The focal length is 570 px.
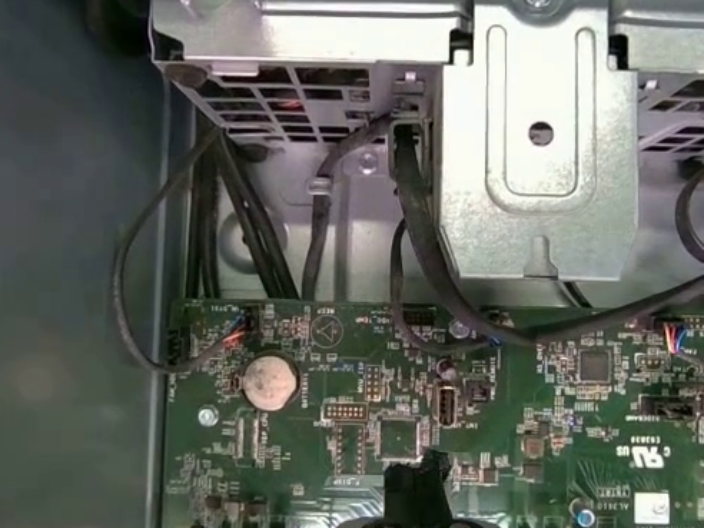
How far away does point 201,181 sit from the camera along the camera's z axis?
0.785 ft

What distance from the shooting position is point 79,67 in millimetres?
158

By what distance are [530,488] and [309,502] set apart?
0.084m

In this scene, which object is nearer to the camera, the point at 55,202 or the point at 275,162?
the point at 55,202

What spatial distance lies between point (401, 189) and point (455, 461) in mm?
119

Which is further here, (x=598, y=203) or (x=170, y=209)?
(x=170, y=209)

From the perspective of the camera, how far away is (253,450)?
0.220 metres

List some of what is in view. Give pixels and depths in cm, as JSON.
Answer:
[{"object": "motherboard", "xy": [568, 391], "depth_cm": 21.5}]

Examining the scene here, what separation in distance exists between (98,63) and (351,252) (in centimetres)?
11.4

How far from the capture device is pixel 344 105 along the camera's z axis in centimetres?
17.9

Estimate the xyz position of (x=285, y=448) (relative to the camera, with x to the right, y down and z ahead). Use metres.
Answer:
(-0.025, 0.071, 0.219)

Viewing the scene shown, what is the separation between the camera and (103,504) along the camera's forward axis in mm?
181

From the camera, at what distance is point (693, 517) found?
21.0 cm

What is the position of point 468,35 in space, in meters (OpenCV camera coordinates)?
(0.030, -0.058, 0.142)

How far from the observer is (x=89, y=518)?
172 mm

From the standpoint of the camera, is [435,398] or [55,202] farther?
[435,398]

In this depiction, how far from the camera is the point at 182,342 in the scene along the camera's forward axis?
0.218 metres
